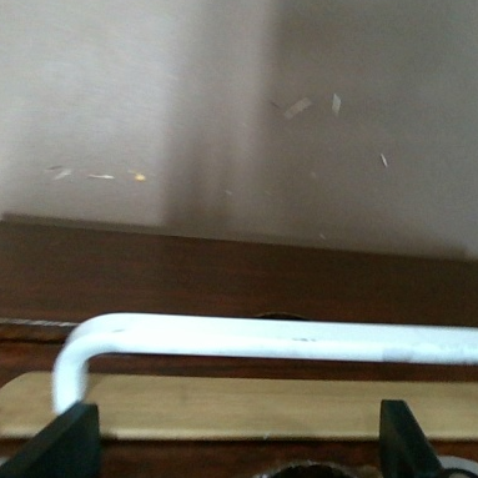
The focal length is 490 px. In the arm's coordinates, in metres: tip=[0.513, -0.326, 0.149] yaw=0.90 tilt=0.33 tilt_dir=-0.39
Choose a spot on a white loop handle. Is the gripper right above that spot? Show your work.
White loop handle: at (290, 342)
Spot straight below the gripper: (238, 411)
Error right in the picture ≈ 0.019 m
Error up in the picture ≈ 0.025 m
Picture right, in the arm's axes = (cos(yaw), sin(yaw)) = (cos(0.90), sin(0.90)) = (0.622, 0.783)
Picture up, in the arm's axes = (-sin(yaw), cos(yaw)) = (-0.783, 0.622)
Move = error right × picture right + error up × picture up = 0.019 × (0.622, 0.783) + 0.025 × (-0.783, 0.622) = (-0.008, 0.030) m
Target = tip + move = (0.513, -0.326) + (-0.008, 0.030) = (0.505, -0.296) m
Length of the move = √((-0.008)² + 0.030²) = 0.031 m
Lined up (within 0.02 m)? 0.031 ≥ 0.02, so no
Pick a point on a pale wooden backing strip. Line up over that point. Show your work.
Pale wooden backing strip: at (277, 407)
Spot straight below the gripper: (238, 411)
Error right in the picture ≈ 0.014 m
Error up in the picture ≈ -0.002 m
Picture right, in the arm's axes = (cos(yaw), sin(yaw)) = (cos(0.90), sin(0.90)) = (0.622, 0.783)
Picture up, in the arm's axes = (-sin(yaw), cos(yaw)) = (-0.783, 0.622)
Move = error right × picture right + error up × picture up = 0.014 × (0.622, 0.783) + (-0.002) × (-0.783, 0.622) = (0.010, 0.010) m
Target = tip + move = (0.513, -0.326) + (0.010, 0.010) = (0.523, -0.316) m
Length of the move = √(0.010² + 0.010²) = 0.014 m
Lined up to begin with (within 0.02 m)? 0.014 < 0.02, so yes
